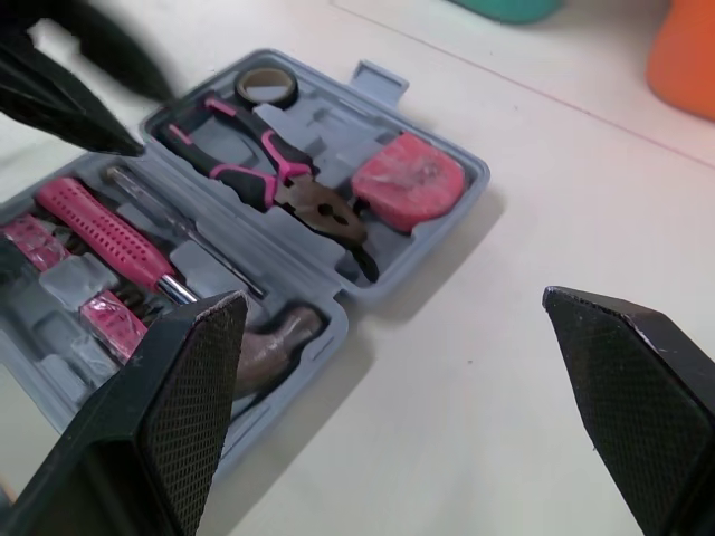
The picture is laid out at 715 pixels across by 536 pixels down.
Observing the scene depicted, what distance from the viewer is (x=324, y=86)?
30.1 cm

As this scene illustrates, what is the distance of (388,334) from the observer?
21.9 cm

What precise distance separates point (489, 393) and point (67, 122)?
20.4 centimetres

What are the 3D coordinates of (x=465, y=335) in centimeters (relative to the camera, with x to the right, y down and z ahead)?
(5.3, 3.2, 21.8)

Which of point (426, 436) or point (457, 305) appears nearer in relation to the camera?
point (426, 436)

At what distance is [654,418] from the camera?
2.56 inches

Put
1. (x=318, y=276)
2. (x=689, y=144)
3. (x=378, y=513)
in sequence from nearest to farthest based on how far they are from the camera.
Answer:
1. (x=378, y=513)
2. (x=318, y=276)
3. (x=689, y=144)

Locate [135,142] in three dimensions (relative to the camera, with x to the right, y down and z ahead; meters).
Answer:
(-0.081, -0.047, 0.157)

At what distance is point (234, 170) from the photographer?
0.848 ft

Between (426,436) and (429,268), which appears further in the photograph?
(429,268)

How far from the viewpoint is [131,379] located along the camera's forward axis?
0.063 meters

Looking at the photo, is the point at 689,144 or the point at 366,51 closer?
the point at 689,144

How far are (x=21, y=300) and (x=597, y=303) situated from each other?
0.880 ft

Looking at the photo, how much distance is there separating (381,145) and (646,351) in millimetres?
225

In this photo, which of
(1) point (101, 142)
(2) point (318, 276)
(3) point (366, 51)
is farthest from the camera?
(3) point (366, 51)

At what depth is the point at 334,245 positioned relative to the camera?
231 millimetres

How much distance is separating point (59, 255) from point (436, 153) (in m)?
0.217

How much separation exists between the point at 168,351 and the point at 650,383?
0.243 feet

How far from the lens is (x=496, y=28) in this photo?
1.195ft

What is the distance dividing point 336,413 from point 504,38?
328 millimetres

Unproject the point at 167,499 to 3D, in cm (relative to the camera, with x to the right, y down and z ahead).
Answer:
(-2.7, 3.3, 6.2)

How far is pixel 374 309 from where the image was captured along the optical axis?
8.91 inches

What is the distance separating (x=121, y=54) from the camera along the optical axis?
160 millimetres
